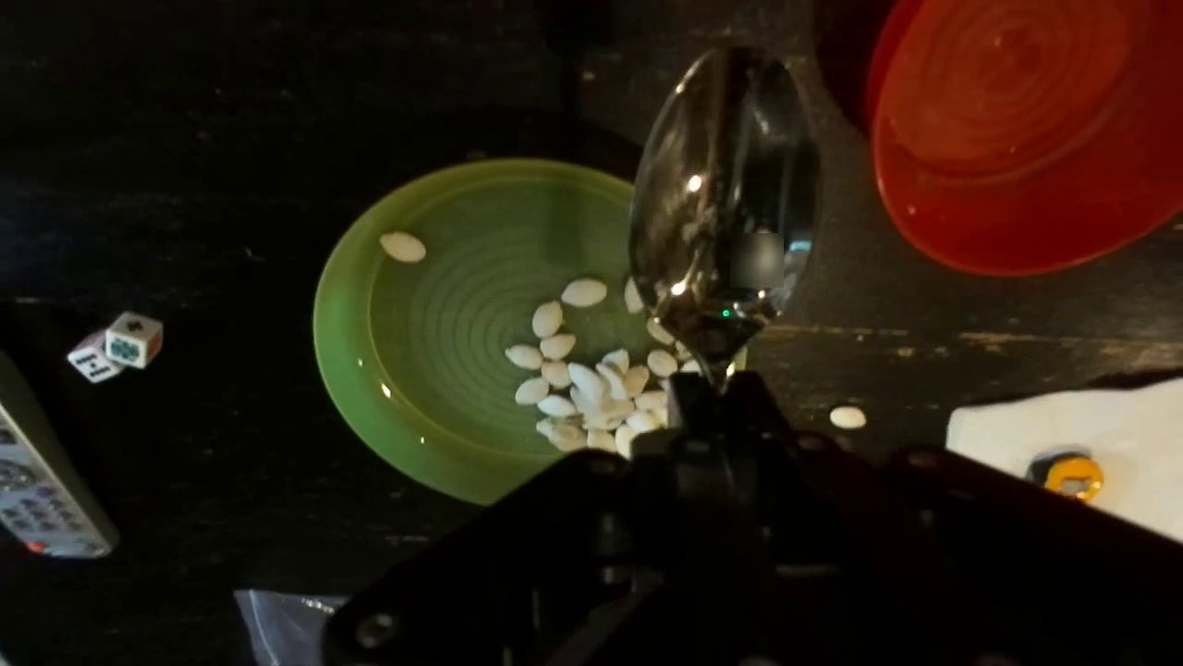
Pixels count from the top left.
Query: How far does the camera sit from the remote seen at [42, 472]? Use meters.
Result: 0.343
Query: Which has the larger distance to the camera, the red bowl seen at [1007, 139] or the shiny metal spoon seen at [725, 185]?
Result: red bowl
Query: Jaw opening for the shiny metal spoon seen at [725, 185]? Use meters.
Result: 0.041
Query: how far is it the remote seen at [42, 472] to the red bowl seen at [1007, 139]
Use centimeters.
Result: 46.5
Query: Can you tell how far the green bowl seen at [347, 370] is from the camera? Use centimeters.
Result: 30.3
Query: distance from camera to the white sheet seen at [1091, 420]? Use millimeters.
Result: 335
